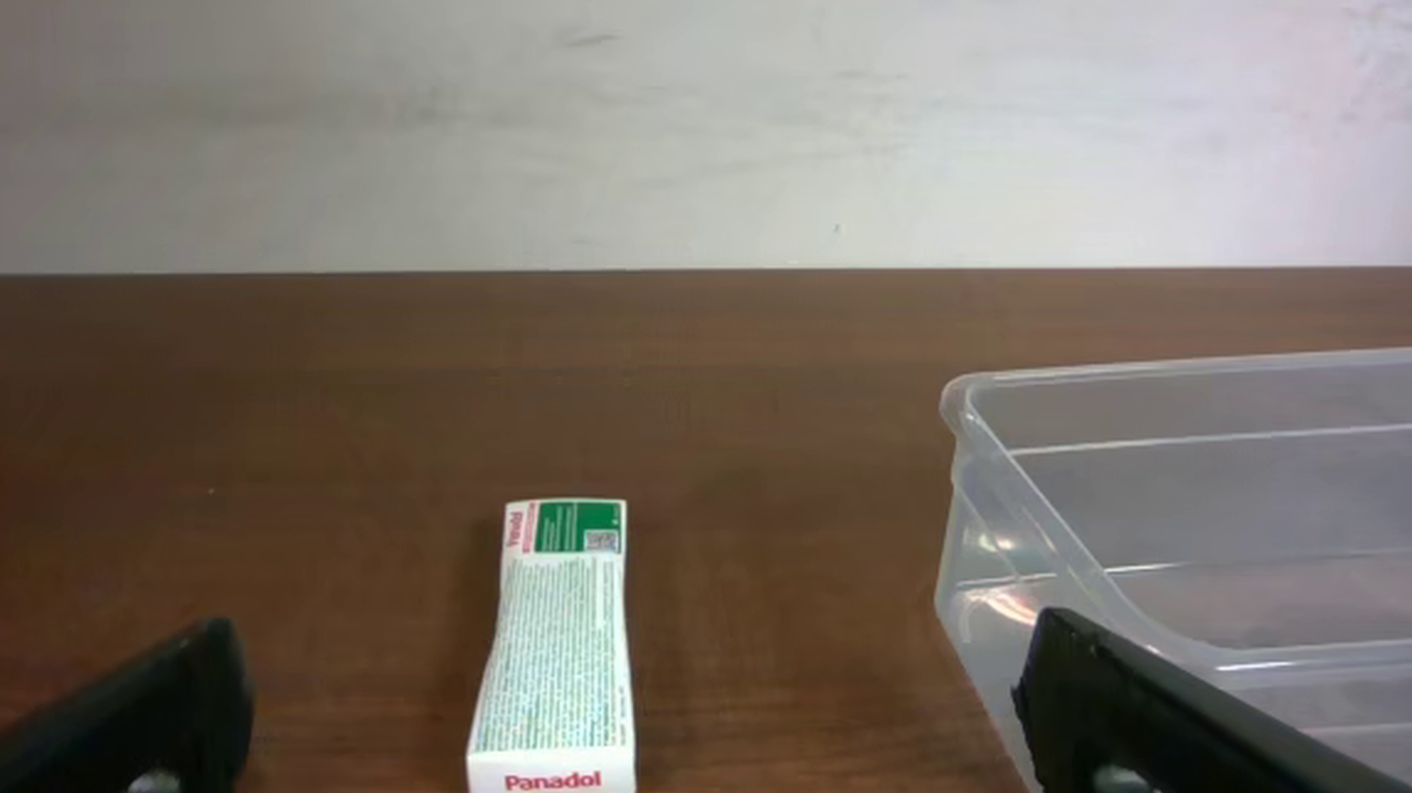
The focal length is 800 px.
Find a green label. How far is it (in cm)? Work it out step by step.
Pixel: (577, 523)
Endpoints: (538, 528), (619, 528)
Size in pixels = 619 - 538 = 81 px
Real size ≈ 3.2 cm
Depth = focal length * real size / size in pixels = 800 * 3.2 / 81 = 31.6 cm
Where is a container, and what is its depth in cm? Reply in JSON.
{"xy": [1191, 496], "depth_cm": 32.2}
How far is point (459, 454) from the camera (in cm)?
41.6
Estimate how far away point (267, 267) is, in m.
0.62
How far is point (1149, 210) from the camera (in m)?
0.60
